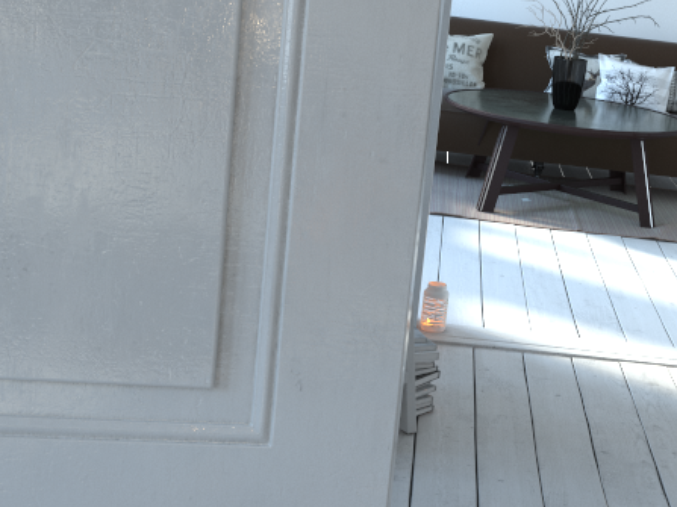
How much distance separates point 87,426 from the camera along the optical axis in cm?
134

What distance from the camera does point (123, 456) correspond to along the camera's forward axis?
1.35 m

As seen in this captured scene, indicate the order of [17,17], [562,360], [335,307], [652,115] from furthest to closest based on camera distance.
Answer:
[652,115], [562,360], [335,307], [17,17]

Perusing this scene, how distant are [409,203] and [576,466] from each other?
247cm

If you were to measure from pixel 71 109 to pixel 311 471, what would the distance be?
422 millimetres

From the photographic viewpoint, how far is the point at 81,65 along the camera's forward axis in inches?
49.1

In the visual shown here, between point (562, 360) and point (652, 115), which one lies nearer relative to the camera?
point (562, 360)

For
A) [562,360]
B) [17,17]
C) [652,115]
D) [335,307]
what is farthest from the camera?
[652,115]

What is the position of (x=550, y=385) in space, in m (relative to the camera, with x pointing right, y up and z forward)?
(0.68, -0.42, 4.25)

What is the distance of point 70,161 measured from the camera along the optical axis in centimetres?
127

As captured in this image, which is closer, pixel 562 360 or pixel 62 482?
pixel 62 482

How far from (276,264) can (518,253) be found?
4.70 m

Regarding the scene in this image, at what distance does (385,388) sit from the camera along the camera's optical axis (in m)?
1.35

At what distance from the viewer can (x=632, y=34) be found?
814 cm

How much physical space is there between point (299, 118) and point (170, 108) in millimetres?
117

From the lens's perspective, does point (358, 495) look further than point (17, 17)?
Yes

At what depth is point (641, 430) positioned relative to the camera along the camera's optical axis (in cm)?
392

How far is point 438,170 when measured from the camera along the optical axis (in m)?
7.62

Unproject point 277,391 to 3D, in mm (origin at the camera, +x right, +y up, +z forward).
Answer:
(-58, -135, 1339)

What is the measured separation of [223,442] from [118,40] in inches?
15.9

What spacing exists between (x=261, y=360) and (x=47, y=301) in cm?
21

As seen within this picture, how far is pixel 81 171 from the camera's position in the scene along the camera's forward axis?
1.27m

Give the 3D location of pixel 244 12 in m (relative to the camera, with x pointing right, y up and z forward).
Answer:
(-0.08, 0.22, 1.25)
